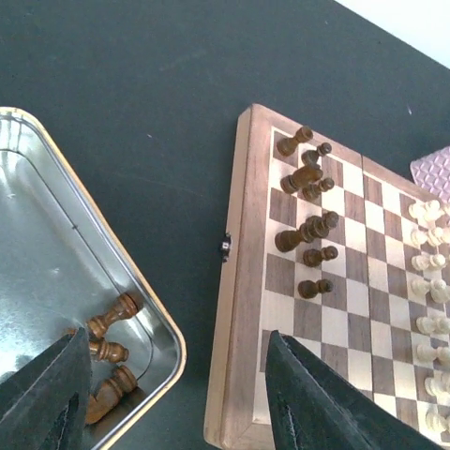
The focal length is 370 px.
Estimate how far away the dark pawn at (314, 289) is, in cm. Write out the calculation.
Physical size ≈ 2.8 cm
Edges: (298, 290), (333, 288)
Apparent size = √((333 − 298)² + (290 − 288)²) = 35 px
Depth = focal length × physical size ÷ apparent size = 370 × 2.8 ÷ 35 = 29.6 cm
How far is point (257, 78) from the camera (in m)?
0.40
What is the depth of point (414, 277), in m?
0.38
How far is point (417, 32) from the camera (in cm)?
61.1
